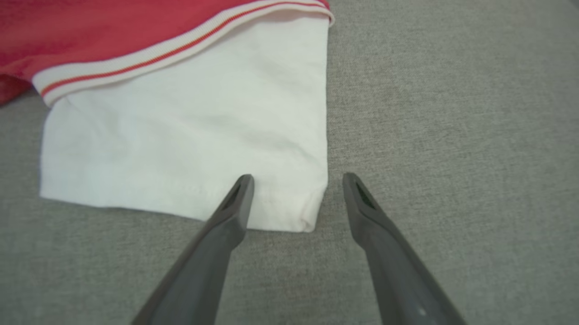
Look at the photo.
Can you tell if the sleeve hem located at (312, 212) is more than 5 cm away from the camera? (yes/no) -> Yes.
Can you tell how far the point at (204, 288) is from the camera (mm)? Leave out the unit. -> 61
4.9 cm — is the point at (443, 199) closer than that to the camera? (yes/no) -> No.
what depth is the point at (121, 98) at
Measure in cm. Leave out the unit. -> 11.0
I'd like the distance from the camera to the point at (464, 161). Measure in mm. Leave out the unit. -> 114
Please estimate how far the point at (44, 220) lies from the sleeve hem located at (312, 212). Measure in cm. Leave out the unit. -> 12.5
